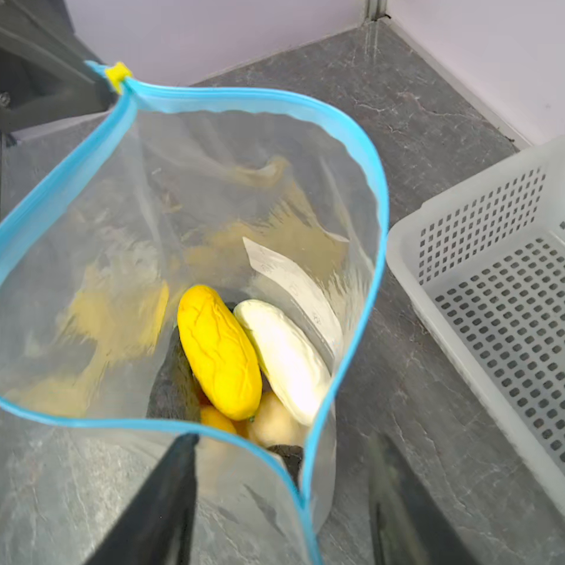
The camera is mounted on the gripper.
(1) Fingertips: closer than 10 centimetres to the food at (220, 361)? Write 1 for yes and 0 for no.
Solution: 0
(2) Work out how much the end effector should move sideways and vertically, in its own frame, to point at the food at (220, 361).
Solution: 4.4 centimetres left; 13.7 centimetres down
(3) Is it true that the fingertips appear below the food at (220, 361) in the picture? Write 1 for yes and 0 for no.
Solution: 1
